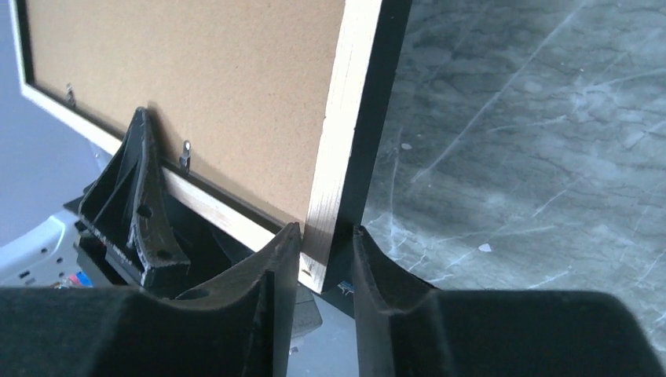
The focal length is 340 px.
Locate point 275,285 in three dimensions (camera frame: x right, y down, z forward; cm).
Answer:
(-1.6, 2.5, 8.5)

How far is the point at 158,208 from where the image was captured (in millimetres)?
196

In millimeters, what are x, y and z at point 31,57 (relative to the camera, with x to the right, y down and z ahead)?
(-294, -124, 323)

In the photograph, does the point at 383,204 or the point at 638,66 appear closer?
the point at 638,66

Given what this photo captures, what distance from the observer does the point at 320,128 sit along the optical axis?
0.484 ft

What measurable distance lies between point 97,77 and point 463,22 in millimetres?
268

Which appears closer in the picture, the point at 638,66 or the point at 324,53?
the point at 324,53

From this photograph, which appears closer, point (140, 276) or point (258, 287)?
point (258, 287)

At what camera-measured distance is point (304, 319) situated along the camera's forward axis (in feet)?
0.569

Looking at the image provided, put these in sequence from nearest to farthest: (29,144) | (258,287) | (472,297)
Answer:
(472,297), (258,287), (29,144)

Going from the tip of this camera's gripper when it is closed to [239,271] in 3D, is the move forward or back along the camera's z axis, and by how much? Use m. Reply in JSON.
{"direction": "back", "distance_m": 0.060}

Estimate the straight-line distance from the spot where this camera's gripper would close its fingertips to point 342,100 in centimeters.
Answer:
5.6

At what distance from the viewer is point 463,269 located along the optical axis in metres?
0.304

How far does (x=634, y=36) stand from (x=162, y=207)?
0.269 meters

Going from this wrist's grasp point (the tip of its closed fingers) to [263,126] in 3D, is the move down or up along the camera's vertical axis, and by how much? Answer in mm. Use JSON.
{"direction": "up", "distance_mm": 48}

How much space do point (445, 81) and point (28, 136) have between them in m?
0.696

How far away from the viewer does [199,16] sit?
184 mm

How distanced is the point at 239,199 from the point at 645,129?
227mm

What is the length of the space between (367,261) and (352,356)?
45.7 cm

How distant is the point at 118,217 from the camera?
211 millimetres

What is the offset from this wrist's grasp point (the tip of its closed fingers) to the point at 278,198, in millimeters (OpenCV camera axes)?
(-24, -13, 20)

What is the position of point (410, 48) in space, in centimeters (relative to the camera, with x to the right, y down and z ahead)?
(5.0, -9.6, 23.6)

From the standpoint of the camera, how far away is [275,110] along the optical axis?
162 millimetres

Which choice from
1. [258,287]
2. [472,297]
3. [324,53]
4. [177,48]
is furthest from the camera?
[177,48]

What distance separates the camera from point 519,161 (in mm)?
232

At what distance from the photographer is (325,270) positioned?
144 mm

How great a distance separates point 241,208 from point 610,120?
0.214 m
